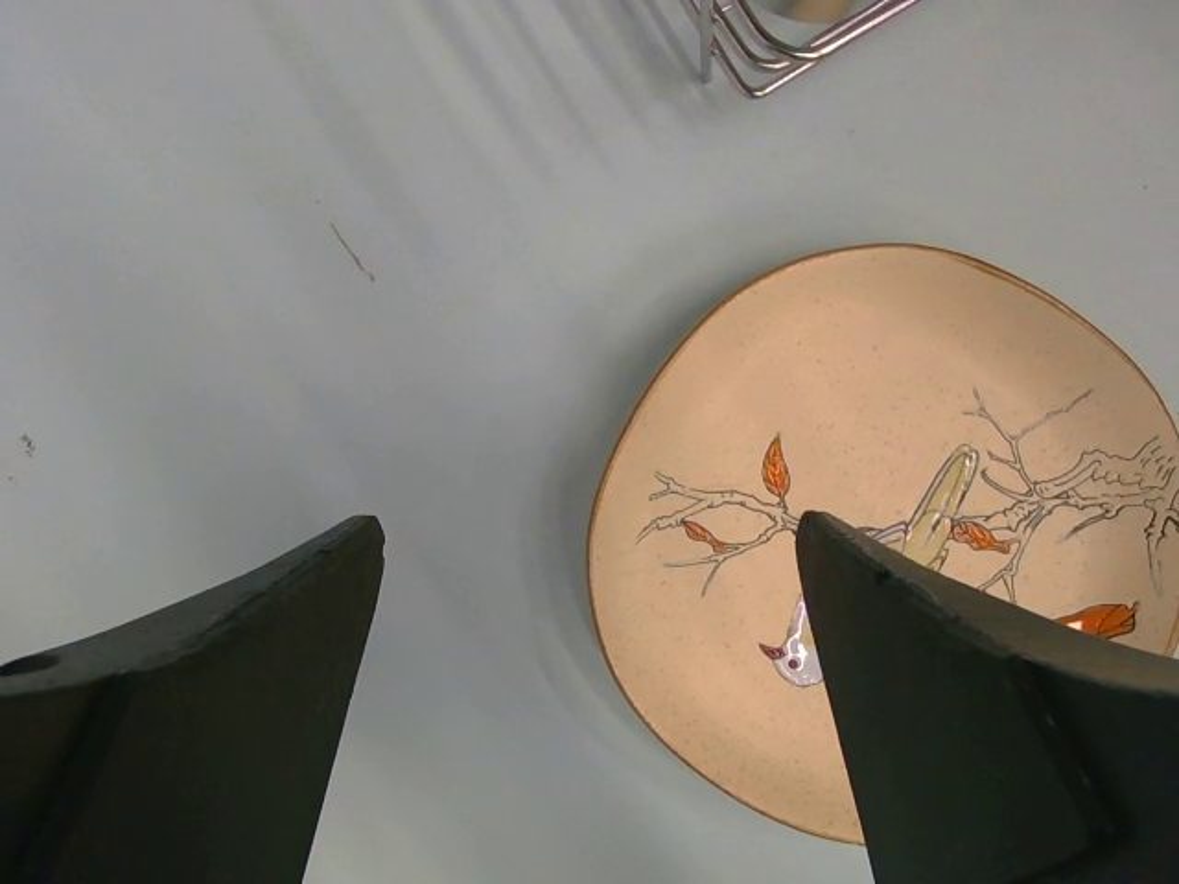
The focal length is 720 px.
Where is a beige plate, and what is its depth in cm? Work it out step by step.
Location: (898, 387)
Endpoints: (615, 677), (1132, 365)
Apparent size = sqrt((1132 - 615)^2 + (677 - 365)^2) = 604 px
Physical size: about 20.0 cm
Depth = focal length * physical size / apparent size = 720 * 20.0 / 604 = 23.8 cm
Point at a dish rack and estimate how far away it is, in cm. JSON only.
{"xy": [739, 41], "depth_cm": 25.3}
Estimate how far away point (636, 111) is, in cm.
25.4
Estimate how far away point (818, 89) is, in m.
0.254
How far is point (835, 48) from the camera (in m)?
0.254
